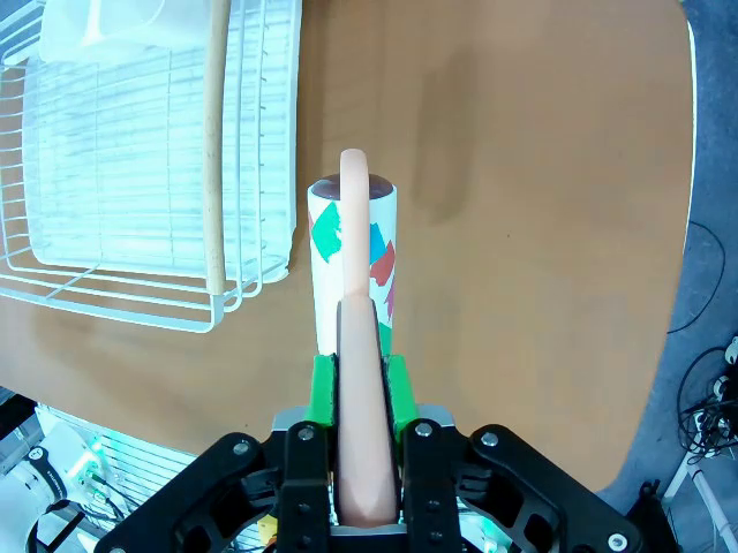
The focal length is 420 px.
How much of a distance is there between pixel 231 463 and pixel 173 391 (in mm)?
470

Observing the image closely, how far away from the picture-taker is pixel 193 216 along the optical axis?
0.419 metres

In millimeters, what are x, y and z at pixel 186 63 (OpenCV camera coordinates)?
(-194, -232, 369)

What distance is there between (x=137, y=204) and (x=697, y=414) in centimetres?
180.7

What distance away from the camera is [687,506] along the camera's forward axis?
133.2cm

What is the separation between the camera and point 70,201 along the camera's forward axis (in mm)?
443

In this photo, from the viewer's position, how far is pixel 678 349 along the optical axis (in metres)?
1.164

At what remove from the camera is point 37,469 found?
0.582 metres

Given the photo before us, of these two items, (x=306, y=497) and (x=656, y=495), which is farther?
(x=656, y=495)

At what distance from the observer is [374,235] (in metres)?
0.182

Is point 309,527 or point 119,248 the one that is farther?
point 119,248

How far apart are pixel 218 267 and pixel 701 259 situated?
4.718 feet

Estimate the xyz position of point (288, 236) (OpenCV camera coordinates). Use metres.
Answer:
(-0.080, -0.046, 0.406)

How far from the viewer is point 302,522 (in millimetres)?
79

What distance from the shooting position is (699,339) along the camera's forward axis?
3.733 feet

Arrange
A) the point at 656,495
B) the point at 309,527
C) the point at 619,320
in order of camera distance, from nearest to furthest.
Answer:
the point at 309,527 → the point at 619,320 → the point at 656,495

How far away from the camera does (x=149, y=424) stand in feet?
1.748

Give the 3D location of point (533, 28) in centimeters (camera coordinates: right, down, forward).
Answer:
(15.0, -23.4, 31.2)

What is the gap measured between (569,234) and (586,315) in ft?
0.284

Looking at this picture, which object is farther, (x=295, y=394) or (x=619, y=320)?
(x=295, y=394)

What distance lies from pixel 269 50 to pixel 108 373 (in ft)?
1.598

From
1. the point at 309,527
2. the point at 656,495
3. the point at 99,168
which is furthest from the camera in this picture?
the point at 656,495

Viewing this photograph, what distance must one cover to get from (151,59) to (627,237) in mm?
537
